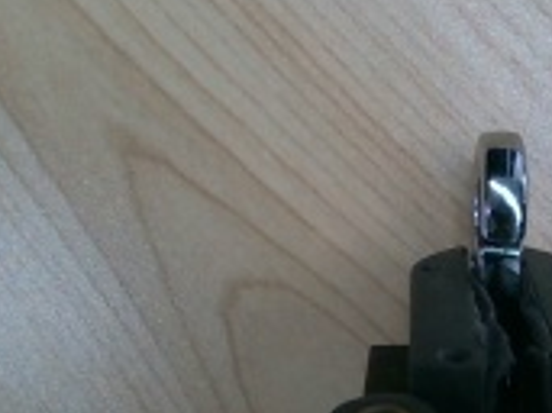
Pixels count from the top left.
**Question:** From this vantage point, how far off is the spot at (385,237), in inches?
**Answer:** 4.4 inches

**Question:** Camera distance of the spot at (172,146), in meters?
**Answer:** 0.122 meters

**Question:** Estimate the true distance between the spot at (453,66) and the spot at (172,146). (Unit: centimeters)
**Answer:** 4.8 centimeters

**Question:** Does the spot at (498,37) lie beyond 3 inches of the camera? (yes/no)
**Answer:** yes

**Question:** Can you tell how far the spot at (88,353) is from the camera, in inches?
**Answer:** 4.8 inches

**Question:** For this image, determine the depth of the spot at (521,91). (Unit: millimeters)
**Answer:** 110 millimeters

